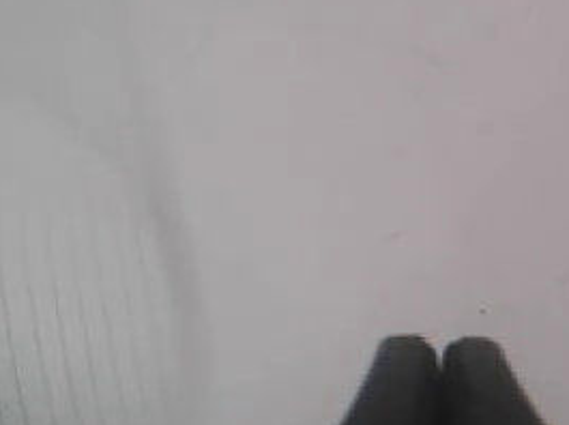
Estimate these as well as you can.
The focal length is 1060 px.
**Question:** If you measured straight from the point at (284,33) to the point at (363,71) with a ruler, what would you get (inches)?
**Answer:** 0.9

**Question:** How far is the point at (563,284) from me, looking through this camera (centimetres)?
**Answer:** 24.8

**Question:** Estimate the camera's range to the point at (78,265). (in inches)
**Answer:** 11.2

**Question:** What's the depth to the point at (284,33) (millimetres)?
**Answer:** 267

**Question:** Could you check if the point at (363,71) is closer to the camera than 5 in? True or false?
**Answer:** False

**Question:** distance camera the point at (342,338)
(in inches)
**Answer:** 10.4

